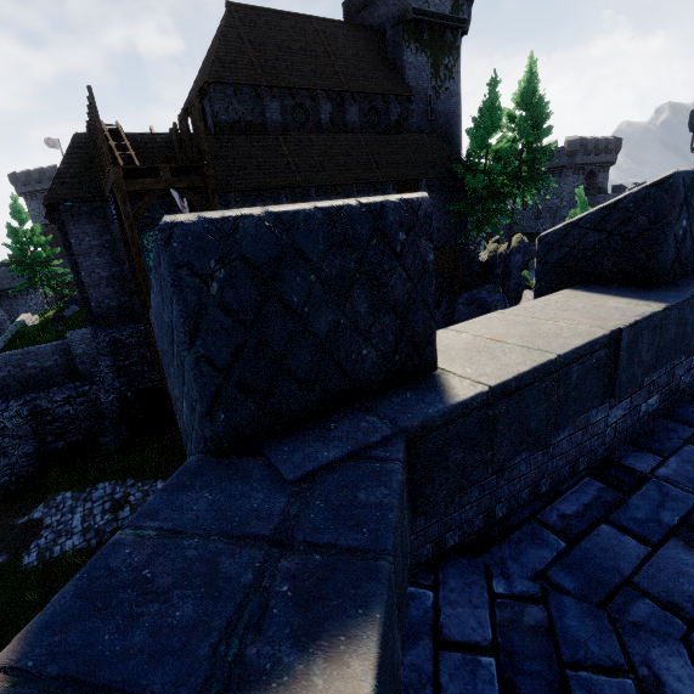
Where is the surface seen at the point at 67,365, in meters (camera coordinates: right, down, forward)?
(-13.16, 0.87, 18.06)

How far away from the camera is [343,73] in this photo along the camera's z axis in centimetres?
2674

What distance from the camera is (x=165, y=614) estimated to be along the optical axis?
1.01 m

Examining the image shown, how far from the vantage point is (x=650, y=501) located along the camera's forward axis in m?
2.56

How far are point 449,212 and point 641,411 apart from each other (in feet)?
97.6

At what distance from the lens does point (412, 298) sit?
2.08 m

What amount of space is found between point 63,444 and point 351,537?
21.4m

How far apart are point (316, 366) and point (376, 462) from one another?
1.77 feet

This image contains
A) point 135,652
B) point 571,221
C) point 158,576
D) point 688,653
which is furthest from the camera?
point 571,221

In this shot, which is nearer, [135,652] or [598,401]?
[135,652]

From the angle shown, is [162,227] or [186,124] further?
[186,124]

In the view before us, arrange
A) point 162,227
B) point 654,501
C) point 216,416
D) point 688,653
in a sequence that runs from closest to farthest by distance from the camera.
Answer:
point 162,227
point 216,416
point 688,653
point 654,501

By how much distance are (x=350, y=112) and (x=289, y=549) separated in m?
31.0

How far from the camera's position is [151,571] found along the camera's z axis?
115 cm

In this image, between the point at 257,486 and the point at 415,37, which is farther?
the point at 415,37

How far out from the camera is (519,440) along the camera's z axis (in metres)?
2.30

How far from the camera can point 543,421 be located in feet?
7.88

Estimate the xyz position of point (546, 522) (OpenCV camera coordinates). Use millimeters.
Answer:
(1277, 1125, 2513)

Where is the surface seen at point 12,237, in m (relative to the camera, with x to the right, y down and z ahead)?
(-26.66, -8.70, 30.58)

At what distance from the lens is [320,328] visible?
1811mm

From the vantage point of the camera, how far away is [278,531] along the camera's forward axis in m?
1.25

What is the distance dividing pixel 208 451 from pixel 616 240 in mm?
4061

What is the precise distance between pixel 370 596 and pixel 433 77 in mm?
37150
